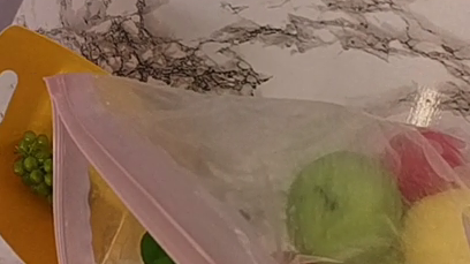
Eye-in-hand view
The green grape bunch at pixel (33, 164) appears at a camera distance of 44.3 cm.
